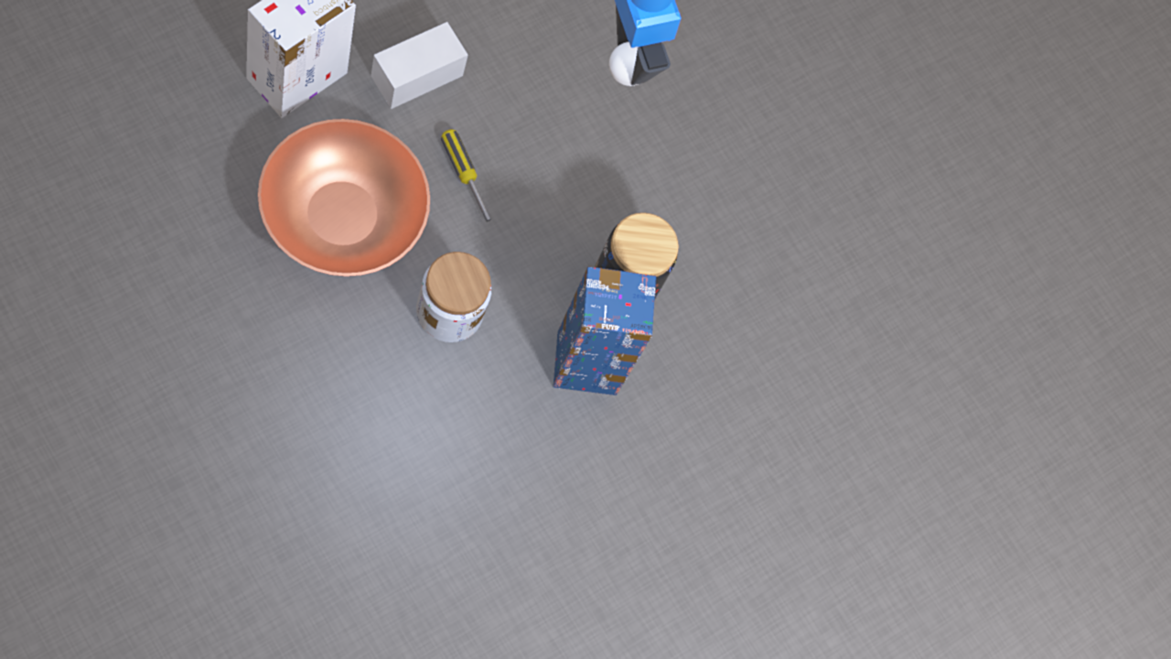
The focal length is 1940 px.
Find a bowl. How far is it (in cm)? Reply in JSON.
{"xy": [344, 197], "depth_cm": 217.8}
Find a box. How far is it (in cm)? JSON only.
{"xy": [604, 330], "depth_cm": 197.2}
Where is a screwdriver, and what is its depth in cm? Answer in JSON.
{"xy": [463, 165], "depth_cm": 219.9}
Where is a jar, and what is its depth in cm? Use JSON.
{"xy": [454, 297], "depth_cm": 206.2}
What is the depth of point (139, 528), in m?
2.015
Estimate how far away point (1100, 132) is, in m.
2.387
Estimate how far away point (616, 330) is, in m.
1.971
